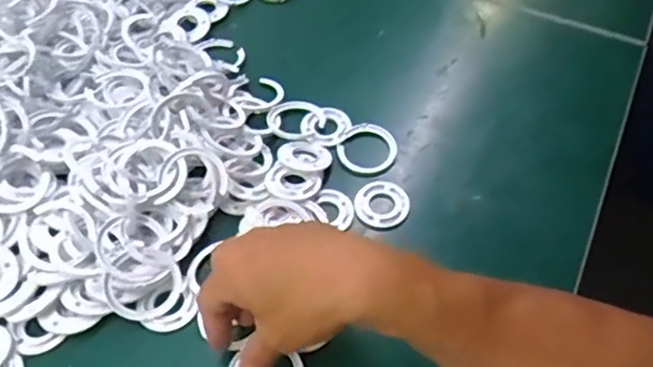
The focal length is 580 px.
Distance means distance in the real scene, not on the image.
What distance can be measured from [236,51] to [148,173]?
0.182 m

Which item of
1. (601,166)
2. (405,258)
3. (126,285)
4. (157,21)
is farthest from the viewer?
(157,21)

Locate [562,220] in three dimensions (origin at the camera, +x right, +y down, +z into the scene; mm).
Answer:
(199, 31, 476)

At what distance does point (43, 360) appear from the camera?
0.414 meters

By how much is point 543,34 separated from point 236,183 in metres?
0.337

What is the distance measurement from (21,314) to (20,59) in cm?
20.4

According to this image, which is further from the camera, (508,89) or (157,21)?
(157,21)

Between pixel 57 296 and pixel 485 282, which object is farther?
pixel 57 296

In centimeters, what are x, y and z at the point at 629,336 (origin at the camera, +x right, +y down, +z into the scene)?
(18.1, 9.2, 33.2)

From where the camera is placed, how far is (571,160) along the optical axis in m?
0.506

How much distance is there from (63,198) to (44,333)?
9.7cm

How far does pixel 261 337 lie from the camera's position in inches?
13.36

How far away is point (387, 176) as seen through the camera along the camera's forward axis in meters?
0.497

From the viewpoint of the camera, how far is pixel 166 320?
424 mm

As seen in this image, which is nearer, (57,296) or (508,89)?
(57,296)

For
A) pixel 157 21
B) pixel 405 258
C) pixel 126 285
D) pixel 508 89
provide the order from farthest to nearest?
pixel 157 21, pixel 508 89, pixel 126 285, pixel 405 258

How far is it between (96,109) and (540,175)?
0.385 meters

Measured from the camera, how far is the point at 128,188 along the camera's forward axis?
44.4cm

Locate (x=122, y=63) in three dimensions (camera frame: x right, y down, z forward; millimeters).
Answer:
(-178, -105, 537)

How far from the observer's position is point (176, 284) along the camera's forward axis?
42.9cm

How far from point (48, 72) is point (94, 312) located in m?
0.228

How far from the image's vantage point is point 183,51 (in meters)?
0.561

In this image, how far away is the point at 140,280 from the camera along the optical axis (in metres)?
0.418
